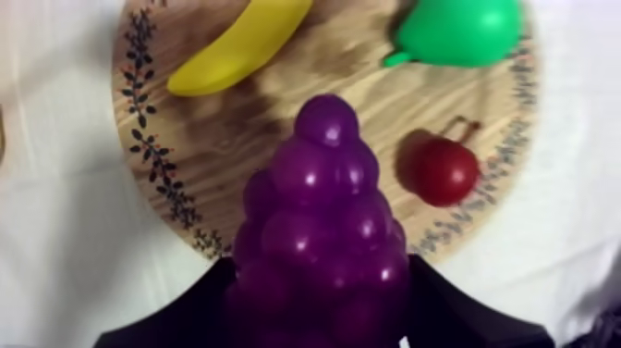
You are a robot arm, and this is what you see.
[request] Depth reading at the banana, in meters?
[reply] 0.206
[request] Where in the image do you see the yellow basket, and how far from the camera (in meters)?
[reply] Not in the image.
[request] Along the viewing direction, how far away is the board near (213, 130), in meters?
[reply] 0.248
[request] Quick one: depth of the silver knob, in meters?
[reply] Not in this picture.
[request] Is the surface at (6, 228) less than 0.5 m out from the lens?
[reply] Yes.
